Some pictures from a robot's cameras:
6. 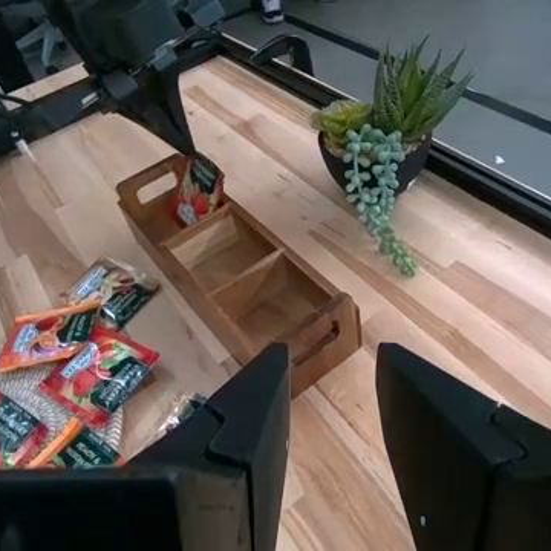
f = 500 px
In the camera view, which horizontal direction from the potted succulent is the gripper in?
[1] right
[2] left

2

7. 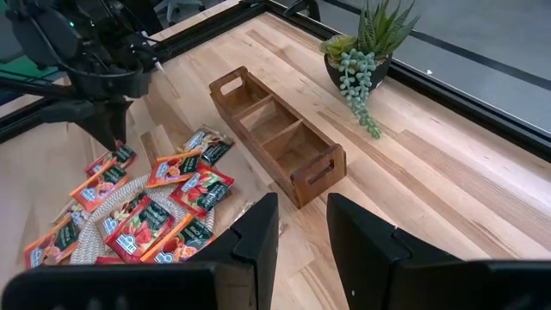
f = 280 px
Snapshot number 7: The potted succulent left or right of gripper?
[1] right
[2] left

1

